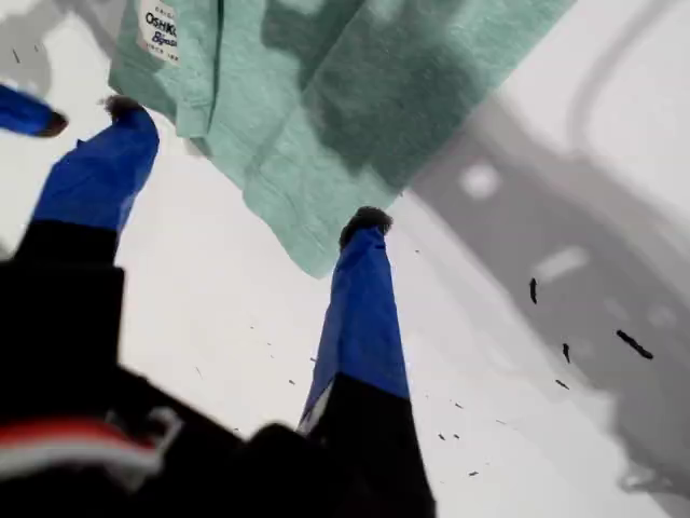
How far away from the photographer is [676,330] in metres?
0.18

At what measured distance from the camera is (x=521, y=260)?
201mm

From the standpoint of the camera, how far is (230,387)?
346mm

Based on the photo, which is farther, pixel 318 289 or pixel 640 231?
pixel 318 289

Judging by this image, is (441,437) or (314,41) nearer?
(314,41)

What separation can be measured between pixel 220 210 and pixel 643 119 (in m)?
0.19

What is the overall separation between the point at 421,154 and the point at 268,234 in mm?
95

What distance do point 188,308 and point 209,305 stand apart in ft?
0.06

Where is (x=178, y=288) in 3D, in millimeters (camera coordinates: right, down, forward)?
(-99, 18, 320)

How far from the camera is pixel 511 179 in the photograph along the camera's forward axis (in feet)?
0.62

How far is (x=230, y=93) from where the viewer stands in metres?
0.23

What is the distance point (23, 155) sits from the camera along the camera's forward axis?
0.33 m

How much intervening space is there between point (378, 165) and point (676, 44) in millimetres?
101

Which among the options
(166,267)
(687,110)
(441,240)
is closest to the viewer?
(687,110)

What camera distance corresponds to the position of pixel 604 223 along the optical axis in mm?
180

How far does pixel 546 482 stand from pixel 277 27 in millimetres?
232

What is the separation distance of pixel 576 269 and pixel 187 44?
176 millimetres

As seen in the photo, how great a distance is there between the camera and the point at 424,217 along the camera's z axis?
212mm

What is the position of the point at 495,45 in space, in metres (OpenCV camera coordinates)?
(0.048, -0.067, 0.168)

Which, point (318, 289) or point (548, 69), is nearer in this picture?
point (548, 69)

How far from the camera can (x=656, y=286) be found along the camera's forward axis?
0.595ft

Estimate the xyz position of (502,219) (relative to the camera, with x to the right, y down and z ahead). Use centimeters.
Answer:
(6.0, -1.5, 19.7)

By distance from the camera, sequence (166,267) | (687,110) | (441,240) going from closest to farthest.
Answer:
(687,110), (441,240), (166,267)
